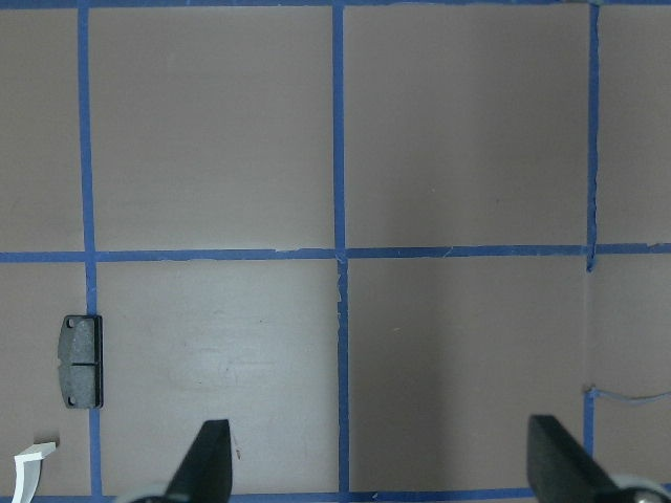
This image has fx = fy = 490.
Give me the depth of the surface at 407,345. (Unit: m) Leave out the unit.
0.473
Find the depth of the surface at 523,24. (Unit: m) Leave out the unit.
0.463
What's the distance to the surface at 519,66 from the camera position? (Unit: m) Leave out the unit.
0.464
Would the surface at 31,348 be more than 0.91 m from the camera in this shot?
No.
